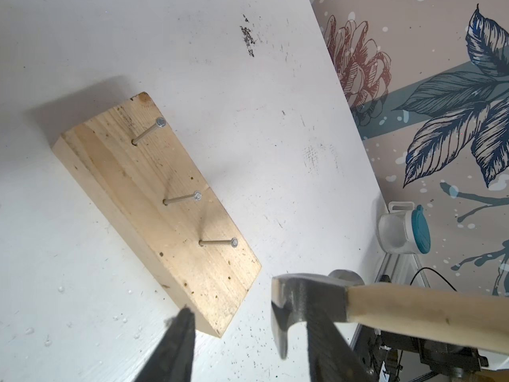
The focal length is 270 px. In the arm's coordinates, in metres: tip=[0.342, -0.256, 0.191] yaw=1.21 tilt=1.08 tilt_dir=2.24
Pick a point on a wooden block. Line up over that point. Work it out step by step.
Wooden block: pixel (129, 176)
Where the gripper would land: (97, 298)
Gap right in the image ≈ -0.005 m (as if seen from straight overhead; perspective puts the point's pixel right of the landing spot)
Gap up in the image ≈ 0.084 m
Image right, in the arm's axes = (cos(yaw), sin(yaw)) = (cos(1.21), sin(1.21)) = (0.353, 0.936)
Image up, in the arm's axes = (-sin(yaw), cos(yaw)) = (-0.936, 0.353)
Move = gap right · image right + gap up · image up = -0.005 · (0.353, 0.936) + 0.084 · (-0.936, 0.353) = (-0.080, 0.025) m
New position = tip + move = (0.342, -0.256) + (-0.080, 0.025) = (0.262, -0.231) m
Distance to move = √((-0.080)² + 0.025²) = 0.084 m
Lined up to begin with (within 0.02 m)? 0.084 ≥ 0.02, so no
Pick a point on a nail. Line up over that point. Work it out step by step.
Nail: pixel (160, 123)
Where the gripper would land: (97, 298)
Gap right in the image ≈ 0.009 m
Gap up in the image ≈ 0.129 m
Image right, in the arm's axes = (cos(yaw), sin(yaw)) = (cos(1.21), sin(1.21)) = (0.353, 0.936)
Image up, in the arm's axes = (-sin(yaw), cos(yaw)) = (-0.936, 0.353)
Move = gap right · image right + gap up · image up = 0.009 · (0.353, 0.936) + 0.129 · (-0.936, 0.353) = (-0.118, 0.054) m
New position = tip + move = (0.342, -0.256) + (-0.118, 0.054) = (0.224, -0.202) m
Distance to move = √((-0.118)² + 0.054²) = 0.130 m
Lined up to begin with (within 0.02 m)? 0.130 ≥ 0.02, so no
